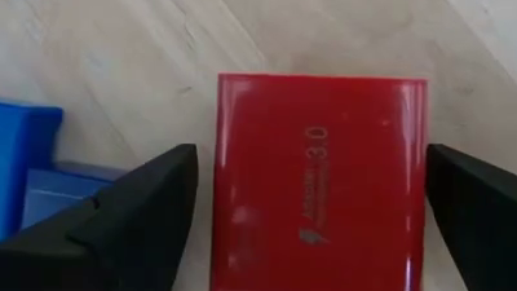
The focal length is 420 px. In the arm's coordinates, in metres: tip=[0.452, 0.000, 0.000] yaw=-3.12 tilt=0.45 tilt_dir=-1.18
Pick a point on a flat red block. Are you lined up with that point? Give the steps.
Flat red block: pixel (321, 183)
Going straight down, the gripper lands at: (311, 160)
Offset right in the image: about 0.004 m
Offset up in the image: about -0.002 m
Image right, in the arm's axes = (cos(yaw), sin(yaw)) = (cos(-3.12), sin(-3.12)) = (-1.000, -0.022)
Image up, in the arm's axes = (-sin(yaw), cos(yaw)) = (0.022, -1.000)
Move = offset right * image right + offset up * image up = 0.004 * (-1.000, -0.022) + (-0.002) * (0.022, -1.000) = (-0.004, 0.002) m
Target = tip + move = (0.452, 0.000) + (-0.004, 0.002) = (0.448, 0.002) m
Distance to move = sqrt((-0.004)^2 + 0.002^2) = 0.004 m
Lined up (within 0.02 m)? 0.004 < 0.02, so yes
